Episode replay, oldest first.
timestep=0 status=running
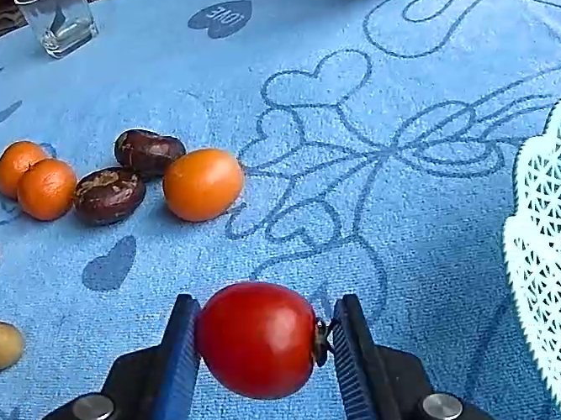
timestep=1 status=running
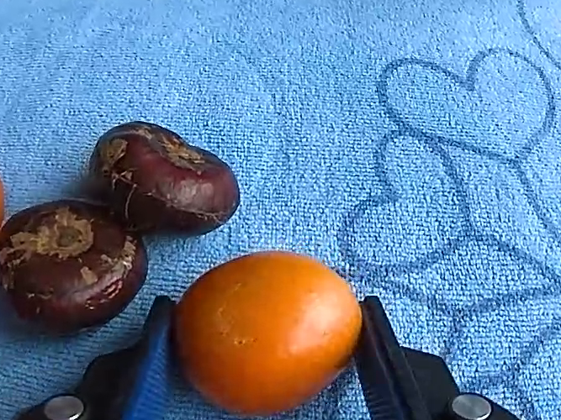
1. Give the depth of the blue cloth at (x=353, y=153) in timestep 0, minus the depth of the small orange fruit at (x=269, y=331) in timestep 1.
176 mm
